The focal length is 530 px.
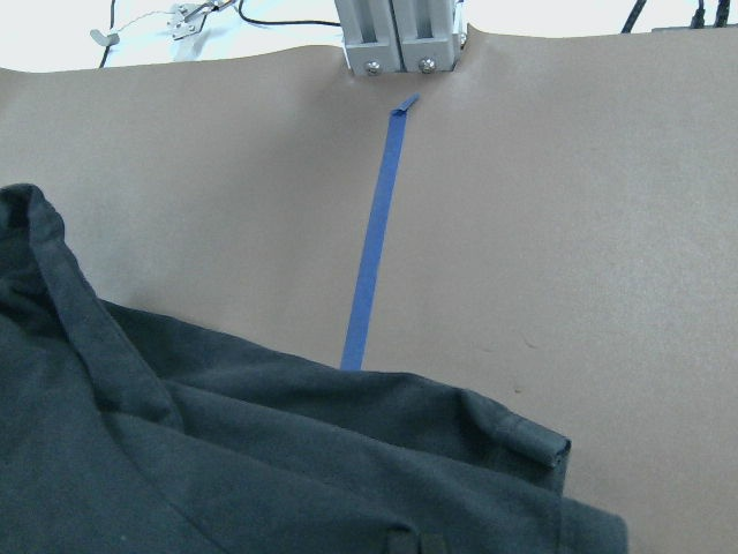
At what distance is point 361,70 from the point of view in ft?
1.064

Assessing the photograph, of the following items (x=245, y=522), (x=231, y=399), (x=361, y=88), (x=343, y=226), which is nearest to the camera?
(x=245, y=522)

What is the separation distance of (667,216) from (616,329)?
6.4cm

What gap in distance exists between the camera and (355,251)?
276 mm

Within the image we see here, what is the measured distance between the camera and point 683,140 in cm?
26.7

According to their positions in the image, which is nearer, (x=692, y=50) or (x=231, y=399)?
(x=231, y=399)

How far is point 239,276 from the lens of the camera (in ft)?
0.930

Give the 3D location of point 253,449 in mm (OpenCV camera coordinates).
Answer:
(-50, 75, 230)

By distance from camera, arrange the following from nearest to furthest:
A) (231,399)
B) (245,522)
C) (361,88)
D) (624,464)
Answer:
1. (245,522)
2. (624,464)
3. (231,399)
4. (361,88)

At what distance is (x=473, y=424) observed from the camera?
0.217 meters

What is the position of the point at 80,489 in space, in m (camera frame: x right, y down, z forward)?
(-0.108, 0.080, 0.198)

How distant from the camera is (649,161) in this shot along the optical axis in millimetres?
265

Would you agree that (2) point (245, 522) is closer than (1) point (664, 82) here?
Yes

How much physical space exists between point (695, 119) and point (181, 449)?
0.941 ft

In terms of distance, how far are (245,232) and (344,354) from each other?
0.096 m

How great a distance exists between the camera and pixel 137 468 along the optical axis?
0.657 ft

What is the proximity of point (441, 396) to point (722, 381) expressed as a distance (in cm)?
11.1

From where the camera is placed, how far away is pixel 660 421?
20.8cm

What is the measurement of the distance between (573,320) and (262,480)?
0.477ft

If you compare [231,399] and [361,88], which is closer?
[231,399]

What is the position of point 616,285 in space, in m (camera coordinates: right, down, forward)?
(0.110, 0.005, 0.238)

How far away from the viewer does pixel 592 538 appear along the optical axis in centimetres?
18.7

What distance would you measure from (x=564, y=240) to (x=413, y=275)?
0.073 m
